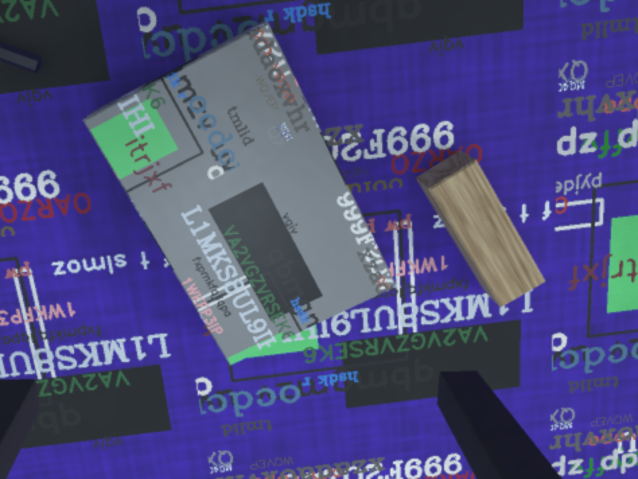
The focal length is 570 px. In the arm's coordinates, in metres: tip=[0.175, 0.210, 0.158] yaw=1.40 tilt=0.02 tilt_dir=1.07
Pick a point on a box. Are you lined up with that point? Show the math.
Box: pixel (242, 194)
Where the gripper would land: (229, 221)
Gap right in the picture ≈ 0.006 m
Gap up in the picture ≈ 0.012 m
Picture right, in the arm's axes = (cos(yaw), sin(yaw)) = (cos(1.40), sin(1.40)) = (0.170, 0.985)
Picture up, in the arm's axes = (-sin(yaw), cos(yaw)) = (-0.985, 0.170)
Move = gap right × picture right + gap up × picture up = 0.006 × (0.170, 0.985) + 0.012 × (-0.985, 0.170) = (-0.011, 0.008) m
Target = tip + move = (0.175, 0.210) + (-0.011, 0.008) = (0.164, 0.218) m
Distance to move = √((-0.011)² + 0.008²) = 0.014 m
Lined up (within 0.02 m)? 0.014 < 0.02, so yes
